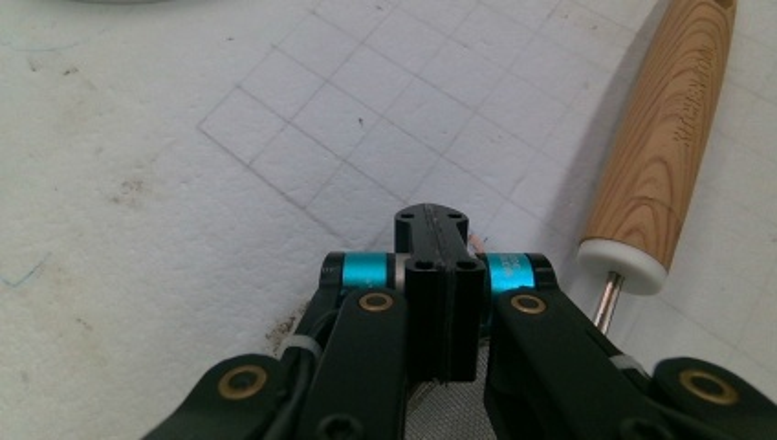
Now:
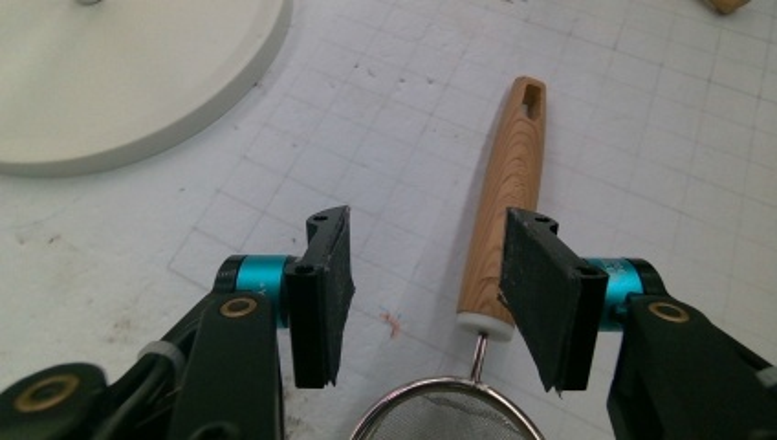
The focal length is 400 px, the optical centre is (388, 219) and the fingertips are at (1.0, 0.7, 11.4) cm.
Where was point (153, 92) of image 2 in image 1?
out of view
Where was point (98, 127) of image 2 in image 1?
out of view
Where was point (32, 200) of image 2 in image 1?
[52, 23]
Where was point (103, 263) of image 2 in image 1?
[121, 108]
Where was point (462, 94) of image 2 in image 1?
out of view
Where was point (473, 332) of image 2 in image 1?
[601, 271]
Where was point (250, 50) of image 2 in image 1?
out of view
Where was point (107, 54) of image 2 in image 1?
out of view
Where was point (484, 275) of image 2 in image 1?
[635, 193]
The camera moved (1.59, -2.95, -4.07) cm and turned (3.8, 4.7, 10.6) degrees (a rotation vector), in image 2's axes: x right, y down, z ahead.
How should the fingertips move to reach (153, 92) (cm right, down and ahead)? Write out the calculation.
Match in image 1: out of view, so can't triangulate
Depth by eye ≈ 18.8 cm
Right of the camera ≈ -11.2 cm
Down from the camera ≈ -6.1 cm
Offset = (right, down, depth) - fingertips = (-11.2, -6.1, 18.8) - (1.0, 0.7, 11.4) = (-12.2, -6.8, 7.4) cm
Would the fingertips close on that exact spot? no
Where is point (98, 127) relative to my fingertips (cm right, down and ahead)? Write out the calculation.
Match in image 1: out of view, so can't triangulate
Depth by eye ≈ 18.1 cm
Right of the camera ≈ -13.3 cm
Down from the camera ≈ -4.2 cm
Offset = (right, down, depth) - fingertips = (-13.3, -4.2, 18.1) - (1.0, 0.7, 11.4) = (-14.3, -4.9, 6.7) cm
Would the fingertips close on that exact spot? no
